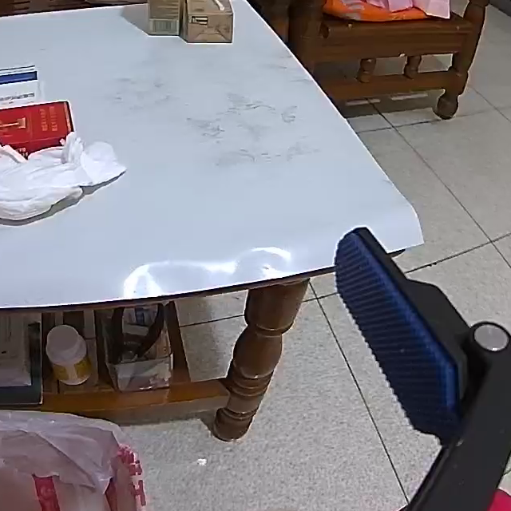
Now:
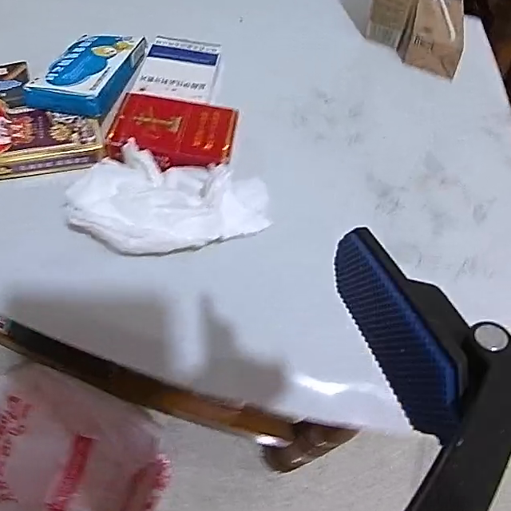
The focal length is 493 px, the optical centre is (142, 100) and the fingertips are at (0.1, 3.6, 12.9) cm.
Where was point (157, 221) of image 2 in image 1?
[37, 182]
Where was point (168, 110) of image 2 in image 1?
[12, 115]
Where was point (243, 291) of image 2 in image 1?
[125, 220]
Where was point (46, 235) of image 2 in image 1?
out of view
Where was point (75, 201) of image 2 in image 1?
out of view
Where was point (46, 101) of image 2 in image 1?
out of view
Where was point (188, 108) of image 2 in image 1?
[28, 110]
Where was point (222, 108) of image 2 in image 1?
[54, 102]
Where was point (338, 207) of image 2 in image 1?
[172, 144]
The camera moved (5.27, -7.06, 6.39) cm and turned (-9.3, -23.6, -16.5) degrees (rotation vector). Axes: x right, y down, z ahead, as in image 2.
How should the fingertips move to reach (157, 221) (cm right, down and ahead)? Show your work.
In image 1: (37, 182)
Lens distortion: small
Corrected for the turn = (37, 182) rotated by (9.3, 23.6, 16.5) degrees = (233, 98)
Disparity in y = 98 - 221 = -123 px
Pixels from centre = 98 - 100 = -2 px
Depth = (focal length * move down - pixels from centre * move ahead) / disparity = (493 * (-7.06) - (-2) * 6.39) / (-123) = (-3480.58 - (-12.78)) / (-123) = -3467.8 / (-123) = 28.2 cm
Right of the camera: about 0.8 cm
Down from the camera: about 7.1 cm
From the fingertips = (right, down, depth) - fingertips = (0.8, 7.1, 28.2) - (0.1, 3.6, 12.9) = (0.7, 3.5, 15.3) cm
Between the fingers? no
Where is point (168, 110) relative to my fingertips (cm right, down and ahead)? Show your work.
In image 1: (12, 115)
Lens distortion: small
Corrected for the turn = (12, 115) rotated by (9.3, 23.6, 16.5) degrees = (229, 27)
Disparity in y = 27 - 110 = -83 px
Pixels from centre = 27 - 100 = -73 px
Depth = (focal length * move down - pixels from centre * move ahead) / disparity = (493 * (-7.06) - (-73) * 6.39) / (-83) = (-3480.58 - (-466.47)) / (-83) = -3014.11 / (-83) = 36.3 cm
Right of the camera = (x - centre x) * depth / focal length = (168 - 142) * 36.3 / 493 = 1.9 cm
Down from the camera = (y - centre y) * depth / focal length = (110 - 100) * 36.3 / 493 = 0.7 cm
From the fingertips = (right, down, depth) - fingertips = (1.9, 0.7, 36.3) - (0.1, 3.6, 12.9) = (1.8, -2.9, 23.4) cm
Between the fingers? no
